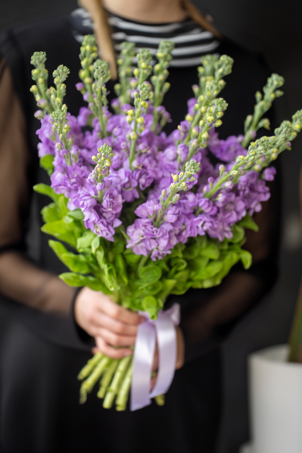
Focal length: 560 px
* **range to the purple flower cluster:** 758 mm
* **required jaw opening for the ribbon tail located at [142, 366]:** 27 mm
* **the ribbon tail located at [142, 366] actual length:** 127 mm
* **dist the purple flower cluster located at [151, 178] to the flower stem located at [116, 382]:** 311 mm
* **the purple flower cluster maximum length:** 302 mm
